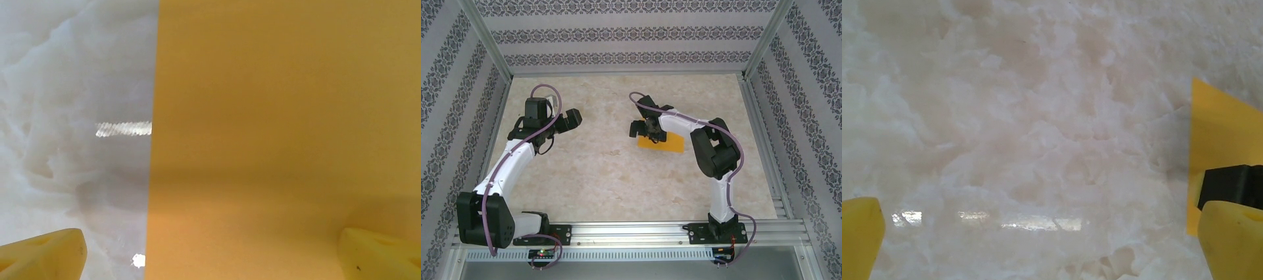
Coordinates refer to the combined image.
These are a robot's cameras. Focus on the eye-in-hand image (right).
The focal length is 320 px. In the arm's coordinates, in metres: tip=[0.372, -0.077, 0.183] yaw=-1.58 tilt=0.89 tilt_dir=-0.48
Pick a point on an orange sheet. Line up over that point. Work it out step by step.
Orange sheet: pixel (1227, 137)
Going straight down, the gripper lands at: (930, 205)
Gap right in the image ~ 0.353 m
Gap up in the image ~ 0.082 m
Image right, in the arm's axes = (cos(yaw), sin(yaw)) = (cos(-1.58), sin(-1.58)) = (-0.009, -1.000)
Image up, in the arm's axes = (-sin(yaw), cos(yaw)) = (1.000, -0.009)
Move = gap right * image right + gap up * image up = 0.353 * (-0.009, -1.000) + 0.082 * (1.000, -0.009) = (0.079, -0.354) m
Target = tip + move = (0.372, -0.077) + (0.079, -0.354) = (0.451, -0.431) m
Length of the move = sqrt(0.079**2 + (-0.354)**2) = 0.363 m
Lined up already (within 0.02 m)? 0.363 >= 0.02, so no
